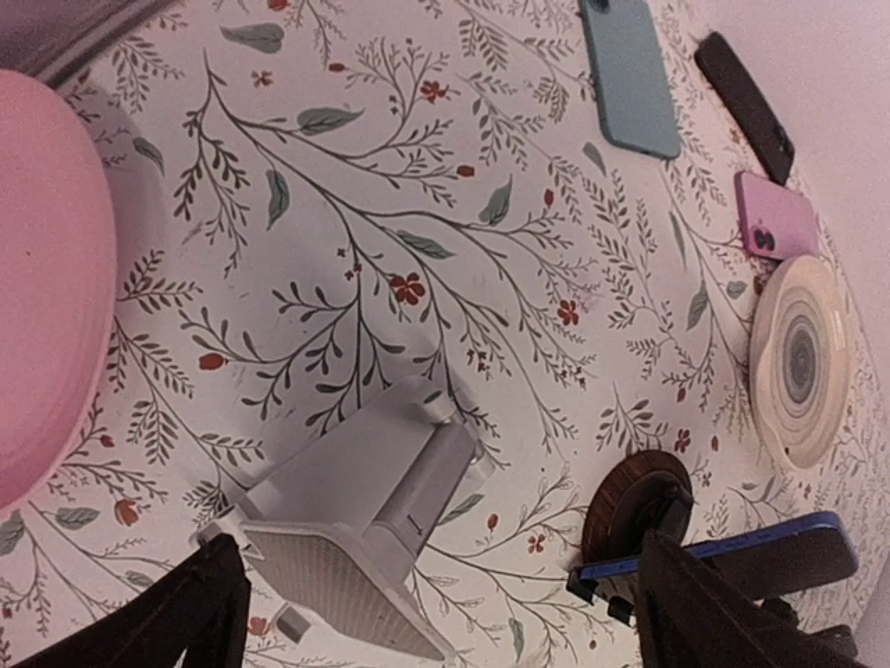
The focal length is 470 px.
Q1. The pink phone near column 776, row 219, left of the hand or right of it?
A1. right

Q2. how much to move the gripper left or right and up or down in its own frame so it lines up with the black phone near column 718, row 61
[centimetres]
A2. right 24.0, up 15.8

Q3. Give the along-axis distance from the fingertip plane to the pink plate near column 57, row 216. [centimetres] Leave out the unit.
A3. 9.2

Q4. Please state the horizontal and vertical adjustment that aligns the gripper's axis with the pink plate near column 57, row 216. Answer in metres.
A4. left 0.160, up 0.064

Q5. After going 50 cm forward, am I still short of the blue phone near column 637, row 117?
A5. no

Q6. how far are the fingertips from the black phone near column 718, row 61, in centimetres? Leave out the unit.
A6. 43.5

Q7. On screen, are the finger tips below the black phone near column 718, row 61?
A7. yes

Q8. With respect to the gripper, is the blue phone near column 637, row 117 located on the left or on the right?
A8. right

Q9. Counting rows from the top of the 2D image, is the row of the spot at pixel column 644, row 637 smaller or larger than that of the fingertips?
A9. larger

